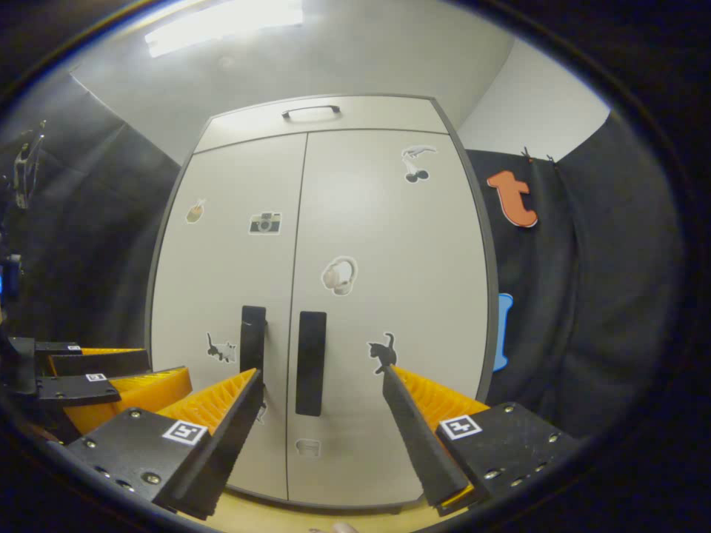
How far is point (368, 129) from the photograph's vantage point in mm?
351

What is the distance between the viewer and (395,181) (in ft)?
1.03

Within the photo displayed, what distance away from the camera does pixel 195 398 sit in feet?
0.29

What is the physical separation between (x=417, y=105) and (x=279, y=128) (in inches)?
11.18

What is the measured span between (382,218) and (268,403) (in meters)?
0.33

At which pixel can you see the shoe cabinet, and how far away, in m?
[318, 296], 0.283 m

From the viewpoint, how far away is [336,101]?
380 mm

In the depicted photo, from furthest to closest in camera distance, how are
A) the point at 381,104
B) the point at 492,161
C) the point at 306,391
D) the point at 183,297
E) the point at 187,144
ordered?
the point at 187,144, the point at 492,161, the point at 381,104, the point at 183,297, the point at 306,391

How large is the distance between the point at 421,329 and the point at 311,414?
17.2cm

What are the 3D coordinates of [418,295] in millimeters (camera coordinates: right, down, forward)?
(76, 39, 275)

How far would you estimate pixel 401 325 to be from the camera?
0.878 ft

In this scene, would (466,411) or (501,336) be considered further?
(501,336)

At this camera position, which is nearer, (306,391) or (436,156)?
(306,391)

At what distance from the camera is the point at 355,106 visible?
0.37 meters

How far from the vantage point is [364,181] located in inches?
12.50

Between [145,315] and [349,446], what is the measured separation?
408mm

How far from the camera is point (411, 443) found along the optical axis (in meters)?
0.09

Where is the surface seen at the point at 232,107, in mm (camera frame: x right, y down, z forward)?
(-811, -1316, 1148)
